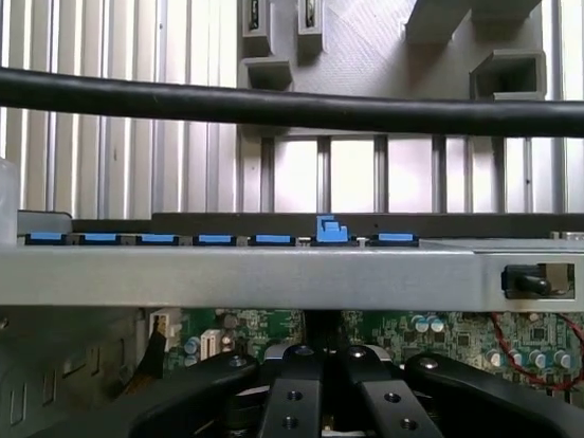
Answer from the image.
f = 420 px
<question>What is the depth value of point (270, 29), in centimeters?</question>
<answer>28.2</answer>
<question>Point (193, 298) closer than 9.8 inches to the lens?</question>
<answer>yes</answer>
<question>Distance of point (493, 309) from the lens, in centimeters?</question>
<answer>11.5</answer>
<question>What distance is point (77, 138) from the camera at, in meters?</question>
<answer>0.296</answer>
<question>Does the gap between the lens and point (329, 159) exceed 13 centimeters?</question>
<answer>yes</answer>
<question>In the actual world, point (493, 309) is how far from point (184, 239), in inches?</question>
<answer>3.8</answer>
